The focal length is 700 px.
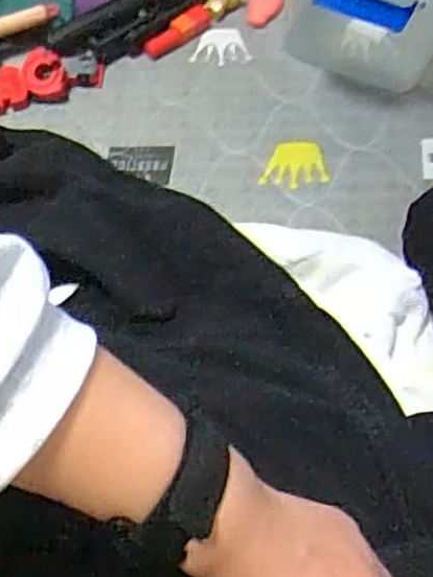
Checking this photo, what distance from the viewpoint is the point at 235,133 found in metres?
0.71

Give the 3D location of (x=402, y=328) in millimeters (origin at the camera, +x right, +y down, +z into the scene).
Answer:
(149, 31, 591)

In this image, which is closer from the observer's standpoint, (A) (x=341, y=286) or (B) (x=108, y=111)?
(A) (x=341, y=286)

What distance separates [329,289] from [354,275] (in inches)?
0.97

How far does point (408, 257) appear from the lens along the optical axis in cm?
64.0

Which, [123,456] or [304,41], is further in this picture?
[304,41]

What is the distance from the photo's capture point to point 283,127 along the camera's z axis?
28.24 inches

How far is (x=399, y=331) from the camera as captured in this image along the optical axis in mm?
589

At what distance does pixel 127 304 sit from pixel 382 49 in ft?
1.35

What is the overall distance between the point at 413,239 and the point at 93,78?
35.8 centimetres

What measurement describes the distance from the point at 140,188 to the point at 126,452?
1.189ft

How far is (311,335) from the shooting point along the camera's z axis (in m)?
0.52

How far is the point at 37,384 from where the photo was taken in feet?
0.85

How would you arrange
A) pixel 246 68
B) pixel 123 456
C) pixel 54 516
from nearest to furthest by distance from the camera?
pixel 123 456 < pixel 54 516 < pixel 246 68

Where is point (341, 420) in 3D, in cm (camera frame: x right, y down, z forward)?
(8.0, 8.5, 47.5)

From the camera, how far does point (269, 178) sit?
2.253 ft

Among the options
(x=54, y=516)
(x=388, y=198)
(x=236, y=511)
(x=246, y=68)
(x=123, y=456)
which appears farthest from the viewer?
(x=246, y=68)

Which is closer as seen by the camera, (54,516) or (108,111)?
(54,516)

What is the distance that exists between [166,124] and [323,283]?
9.24 inches

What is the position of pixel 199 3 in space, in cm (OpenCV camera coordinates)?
(-1.8, -31.2, 75.0)

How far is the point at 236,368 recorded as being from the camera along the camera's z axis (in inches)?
19.92

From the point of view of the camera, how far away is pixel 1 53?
71.7cm

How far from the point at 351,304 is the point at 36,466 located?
370mm
